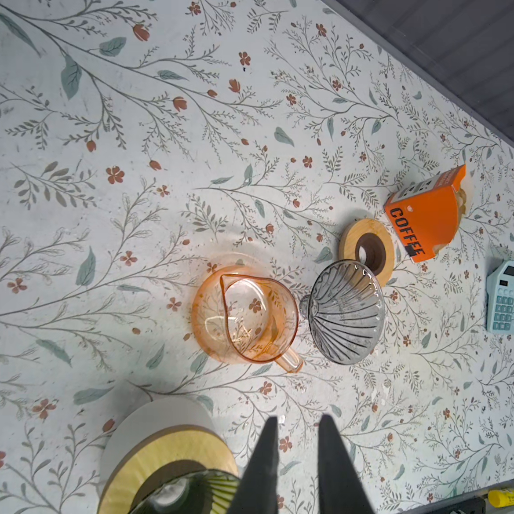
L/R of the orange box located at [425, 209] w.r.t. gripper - Right
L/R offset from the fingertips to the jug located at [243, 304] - 6 cm left
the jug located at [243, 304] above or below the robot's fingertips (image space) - Above
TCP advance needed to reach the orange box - 36 cm
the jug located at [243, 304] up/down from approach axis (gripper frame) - 11 cm down
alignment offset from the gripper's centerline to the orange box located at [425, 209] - 19 cm right, 4 cm down
